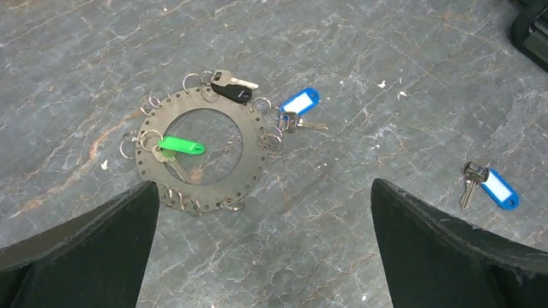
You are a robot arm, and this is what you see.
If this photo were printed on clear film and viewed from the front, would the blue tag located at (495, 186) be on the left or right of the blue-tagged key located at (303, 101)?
right
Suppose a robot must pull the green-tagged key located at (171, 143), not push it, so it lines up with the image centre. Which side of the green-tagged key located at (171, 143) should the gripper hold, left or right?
right
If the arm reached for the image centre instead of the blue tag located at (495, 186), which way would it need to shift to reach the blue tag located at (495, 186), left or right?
right
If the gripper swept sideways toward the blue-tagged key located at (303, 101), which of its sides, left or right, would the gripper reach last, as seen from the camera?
right
